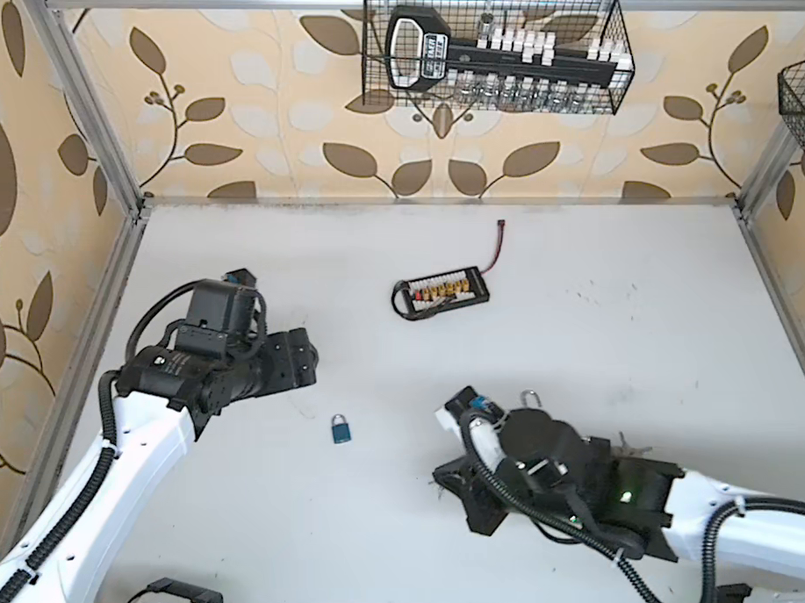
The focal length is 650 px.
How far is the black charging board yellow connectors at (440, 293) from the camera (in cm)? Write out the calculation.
Real size ≈ 16.5 cm
Edge pixels: (392, 304), (487, 282)
Size in the image = √((487 − 392)² + (304 − 282)²) = 98 px
Distance = focal length × real size ÷ size in the image = 650 × 16.5 ÷ 98 = 109.4 cm
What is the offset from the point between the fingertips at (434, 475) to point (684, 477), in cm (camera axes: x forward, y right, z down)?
-20.9, 21.0, -6.5
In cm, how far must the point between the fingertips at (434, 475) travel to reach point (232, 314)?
32.4
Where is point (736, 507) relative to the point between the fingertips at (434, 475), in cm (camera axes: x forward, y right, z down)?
-25.5, 23.2, -5.6
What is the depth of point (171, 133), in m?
1.160
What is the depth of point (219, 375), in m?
0.576
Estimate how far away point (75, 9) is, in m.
0.980
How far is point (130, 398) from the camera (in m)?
0.532
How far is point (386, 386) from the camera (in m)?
0.751
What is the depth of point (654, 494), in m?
0.572
